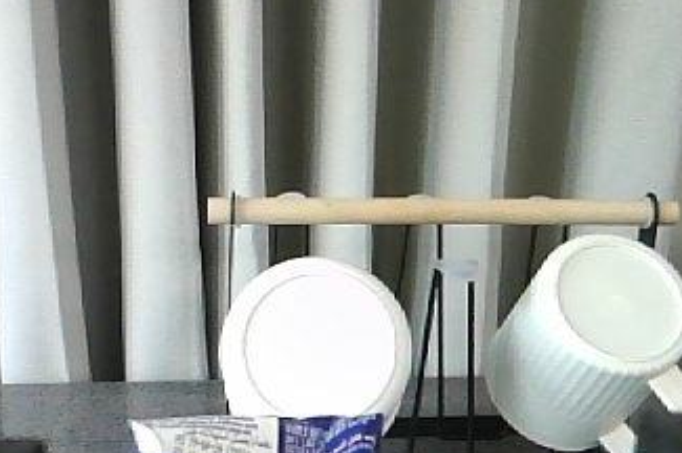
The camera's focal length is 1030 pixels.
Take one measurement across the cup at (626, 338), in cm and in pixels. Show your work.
Actual size ≈ 11.4 cm
Endpoints: (553, 447), (674, 268)
Size in pixels = sqrt((674 - 553)^2 + (447 - 268)^2) = 216 px
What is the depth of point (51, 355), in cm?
69.5
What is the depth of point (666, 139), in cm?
67.6
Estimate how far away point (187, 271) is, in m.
0.677
